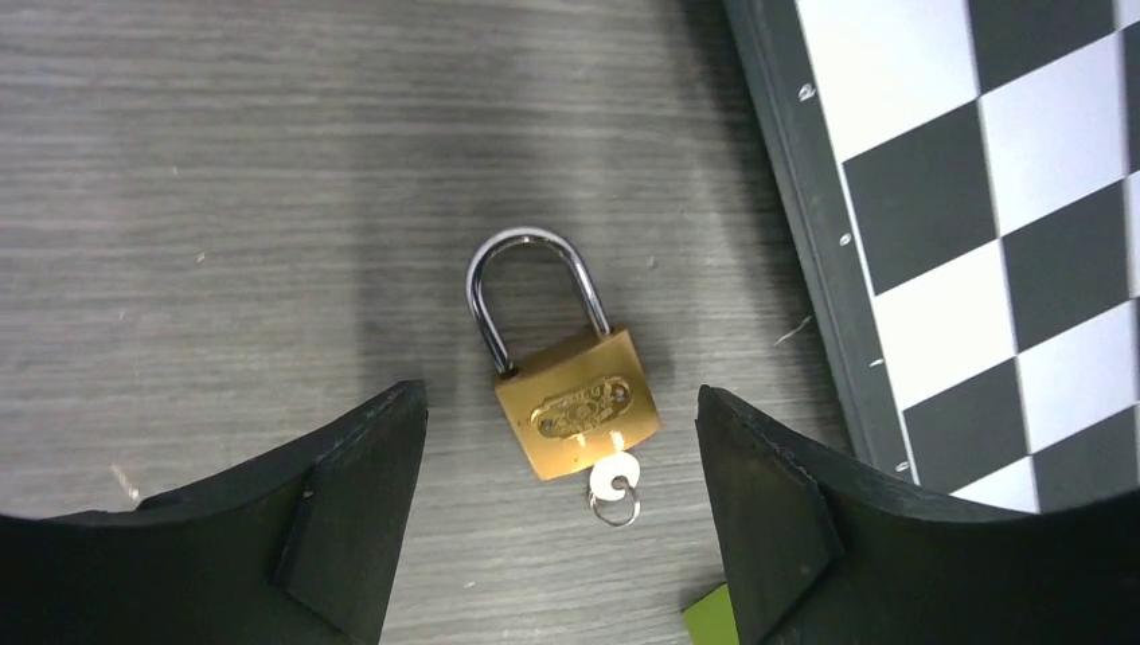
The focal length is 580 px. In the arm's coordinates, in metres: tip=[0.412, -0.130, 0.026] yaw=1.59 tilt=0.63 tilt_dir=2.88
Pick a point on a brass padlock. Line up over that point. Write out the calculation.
Brass padlock: at (572, 390)
Going straight down, the gripper lands at: (557, 395)
Error right in the image ≈ 0.003 m
Error up in the image ≈ 0.002 m
Image right, in the arm's axes = (cos(yaw), sin(yaw)) = (cos(1.59), sin(1.59)) = (-0.019, 1.000)
Image up, in the arm's axes = (-sin(yaw), cos(yaw)) = (-1.000, -0.019)
Move = error right × image right + error up × image up = 0.003 × (-0.019, 1.000) + 0.002 × (-1.000, -0.019) = (-0.002, 0.003) m
Goal = tip + move = (0.412, -0.130) + (-0.002, 0.003) = (0.410, -0.127) m
Distance to move = √((-0.002)² + 0.003²) = 0.004 m
Lined up before the move (within 0.02 m)? 0.004 < 0.02, so yes
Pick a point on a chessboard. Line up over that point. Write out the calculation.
Chessboard: at (948, 108)
Going straight down, the gripper lands at: (557, 395)
Error right in the image ≈ 0.088 m
Error up in the image ≈ 0.070 m
Image right, in the arm's axes = (cos(yaw), sin(yaw)) = (cos(1.59), sin(1.59)) = (-0.019, 1.000)
Image up, in the arm's axes = (-sin(yaw), cos(yaw)) = (-1.000, -0.019)
Move = error right × image right + error up × image up = 0.088 × (-0.019, 1.000) + 0.070 × (-1.000, -0.019) = (-0.072, 0.087) m
Goal = tip + move = (0.412, -0.130) + (-0.072, 0.087) = (0.340, -0.043) m
Distance to move = √((-0.072)² + 0.087²) = 0.113 m
Lined up before the move (within 0.02 m)? 0.113 ≥ 0.02, so no
